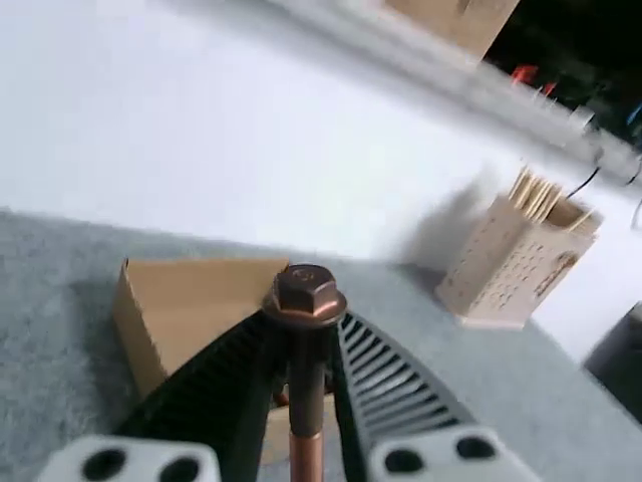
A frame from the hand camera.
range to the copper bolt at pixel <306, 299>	10.4 cm
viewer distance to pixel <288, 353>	11.3 cm
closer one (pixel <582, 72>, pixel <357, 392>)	pixel <357, 392>
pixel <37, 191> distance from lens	40.0 cm
